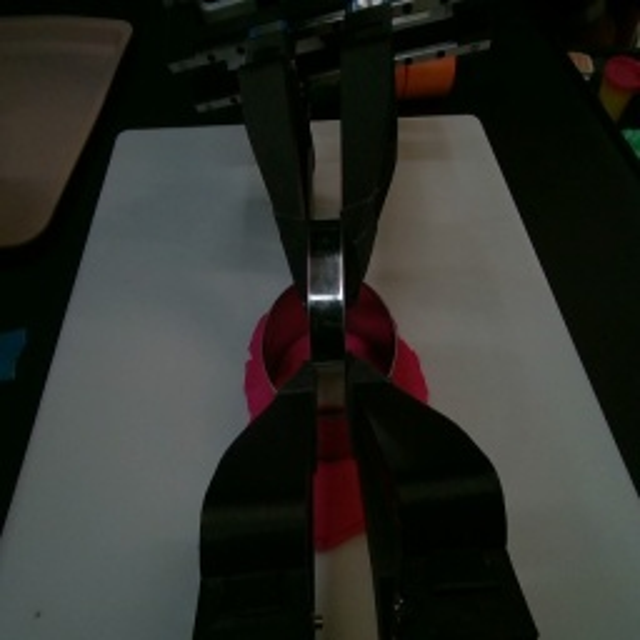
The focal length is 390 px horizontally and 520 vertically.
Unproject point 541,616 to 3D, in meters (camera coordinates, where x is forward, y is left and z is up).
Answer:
(0.145, -0.082, -0.082)

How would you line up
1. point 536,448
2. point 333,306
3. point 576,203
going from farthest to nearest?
point 576,203, point 536,448, point 333,306

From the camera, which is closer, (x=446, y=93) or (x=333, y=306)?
(x=333, y=306)

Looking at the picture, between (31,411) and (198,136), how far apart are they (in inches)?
6.23

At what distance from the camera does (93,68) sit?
0.966 ft

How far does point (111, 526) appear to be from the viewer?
0.153 m

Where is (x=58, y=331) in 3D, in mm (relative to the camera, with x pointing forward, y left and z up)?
(194, 133, -2)

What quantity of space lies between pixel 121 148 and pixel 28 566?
0.616ft

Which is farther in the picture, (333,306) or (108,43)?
(108,43)

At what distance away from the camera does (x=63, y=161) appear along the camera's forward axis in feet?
0.811

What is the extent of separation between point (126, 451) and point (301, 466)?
0.117m

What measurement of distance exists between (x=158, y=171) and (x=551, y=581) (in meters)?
0.259

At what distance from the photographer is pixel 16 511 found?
15.3 centimetres

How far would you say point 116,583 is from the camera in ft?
0.477

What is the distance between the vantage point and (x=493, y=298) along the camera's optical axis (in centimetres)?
20.6

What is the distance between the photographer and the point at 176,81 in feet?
0.959

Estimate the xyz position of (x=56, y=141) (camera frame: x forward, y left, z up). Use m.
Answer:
(0.255, 0.176, 0.091)

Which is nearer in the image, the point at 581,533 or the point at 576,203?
the point at 581,533

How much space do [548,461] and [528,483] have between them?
0.043 feet

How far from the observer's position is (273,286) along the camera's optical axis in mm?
208

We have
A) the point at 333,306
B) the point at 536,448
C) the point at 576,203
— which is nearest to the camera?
the point at 333,306

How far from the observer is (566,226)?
23.4 centimetres

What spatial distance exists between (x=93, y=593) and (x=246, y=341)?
0.097 meters
